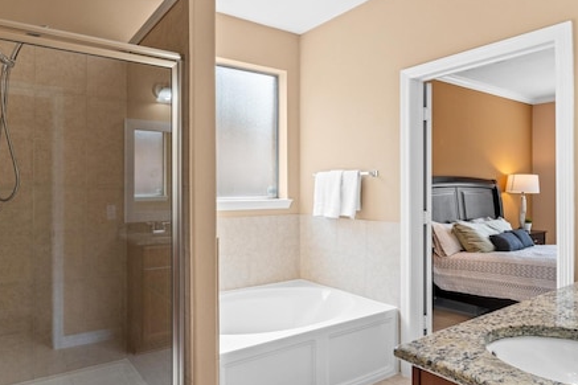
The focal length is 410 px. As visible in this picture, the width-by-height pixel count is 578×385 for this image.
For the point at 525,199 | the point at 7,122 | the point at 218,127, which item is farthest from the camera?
the point at 525,199

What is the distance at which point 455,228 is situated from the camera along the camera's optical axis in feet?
14.4

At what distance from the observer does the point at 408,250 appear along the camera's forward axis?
9.42 ft

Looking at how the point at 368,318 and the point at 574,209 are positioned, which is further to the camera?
the point at 368,318

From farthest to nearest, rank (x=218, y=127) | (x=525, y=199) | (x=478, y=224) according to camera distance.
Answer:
(x=525, y=199) > (x=478, y=224) > (x=218, y=127)

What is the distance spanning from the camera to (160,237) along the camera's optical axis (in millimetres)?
1988

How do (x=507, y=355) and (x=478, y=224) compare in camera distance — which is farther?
(x=478, y=224)

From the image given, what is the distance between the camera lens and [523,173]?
242 inches

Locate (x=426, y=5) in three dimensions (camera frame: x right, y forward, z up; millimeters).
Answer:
(872, 2756, 1204)

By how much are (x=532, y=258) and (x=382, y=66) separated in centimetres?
222

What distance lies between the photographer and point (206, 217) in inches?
74.1

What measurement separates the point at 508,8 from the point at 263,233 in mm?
2210

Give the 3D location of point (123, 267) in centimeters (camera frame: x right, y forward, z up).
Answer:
(-89, 214, -41)

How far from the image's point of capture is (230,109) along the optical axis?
337 centimetres

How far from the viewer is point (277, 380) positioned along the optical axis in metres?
2.28

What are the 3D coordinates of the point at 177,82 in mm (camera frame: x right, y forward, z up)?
(-531, 1906, 521)

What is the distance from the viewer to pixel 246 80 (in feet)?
11.3

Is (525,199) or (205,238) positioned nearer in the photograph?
(205,238)

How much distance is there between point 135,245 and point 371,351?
1.68m

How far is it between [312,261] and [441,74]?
1.76 metres

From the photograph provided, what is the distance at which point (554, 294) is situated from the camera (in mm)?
1544

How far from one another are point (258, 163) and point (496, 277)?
235 centimetres

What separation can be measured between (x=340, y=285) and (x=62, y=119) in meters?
2.34
